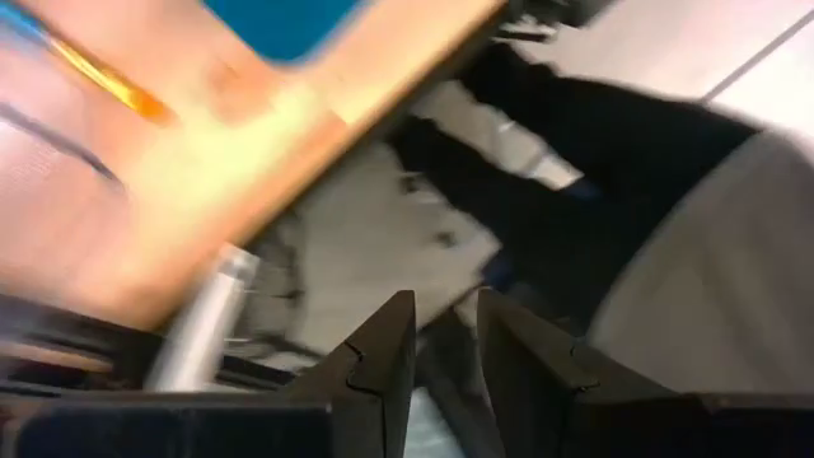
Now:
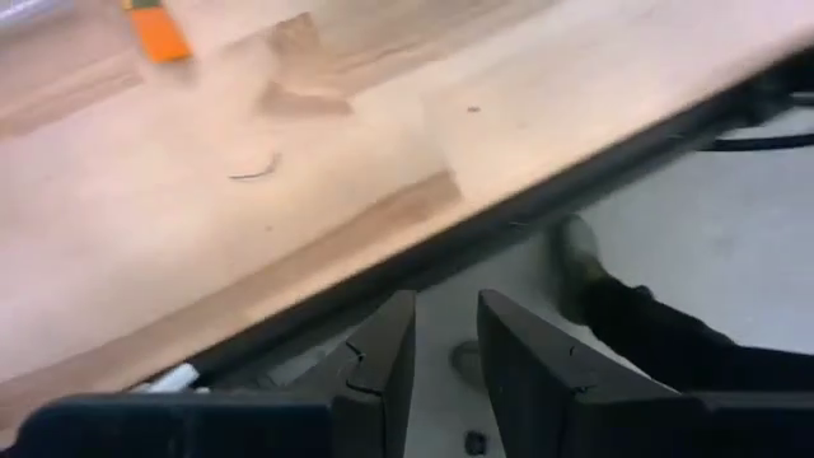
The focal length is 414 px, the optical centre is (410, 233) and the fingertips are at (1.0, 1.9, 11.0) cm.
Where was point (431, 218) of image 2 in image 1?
[328, 140]
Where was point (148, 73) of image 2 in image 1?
[158, 133]
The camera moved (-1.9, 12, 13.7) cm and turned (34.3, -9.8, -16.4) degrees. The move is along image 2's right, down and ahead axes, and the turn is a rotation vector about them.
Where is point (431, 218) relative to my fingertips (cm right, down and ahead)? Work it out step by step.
In image 1: (328, 140)
Lens distortion: small
Corrected for the turn = (328, 140) rotated by (-34.3, 9.8, 16.4) degrees = (392, 384)
Shift in y = 384 - 218 = 166 px
Pixels from centre = 384 - 233 = 151 px
Depth = (focal length * move down - pixels from centre * move ahead) / shift = (414 * 12 - 151 * 13.7) / 166 = (4968 - 2068.7) / 166 = 2899.3 / 166 = 17.5 cm
Right of the camera = (x - centre x) * depth / focal length = (431 - 410) * 17.5 / 414 = 0.9 cm
Down from the camera = (y - centre y) * depth / focal length = (218 - 233) * 17.5 / 414 = -0.6 cm
Offset = (right, down, depth) - fingertips = (0.9, -0.6, 17.5) - (1.0, 1.9, 11.0) = (-0.1, -2.5, 6.5) cm
If I closed now, would that point be between the fingertips? no
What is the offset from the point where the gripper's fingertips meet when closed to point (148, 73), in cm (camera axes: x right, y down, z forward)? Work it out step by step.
In image 1: (158, 133)
Lens distortion: small
Corrected for the turn = (158, 133) rotated by (-34.3, 9.8, 16.4) degrees = (248, 330)
Shift in y = 330 - 73 = 257 px
Pixels from centre = 330 - 233 = 97 px
Depth = (focal length * move down - pixels from centre * move ahead) / shift = (414 * 12 - 97 * 13.7) / 257 = (4968 - 1328.9) / 257 = 3639.1 / 257 = 14.2 cm
Right of the camera ~ -9.1 cm
Down from the camera ~ -5.6 cm
Offset = (right, down, depth) - fingertips = (-9.1, -5.6, 14.2) - (1.0, 1.9, 11.0) = (-10.1, -7.5, 3.2) cm
If I closed now, would that point be between the fingertips? no
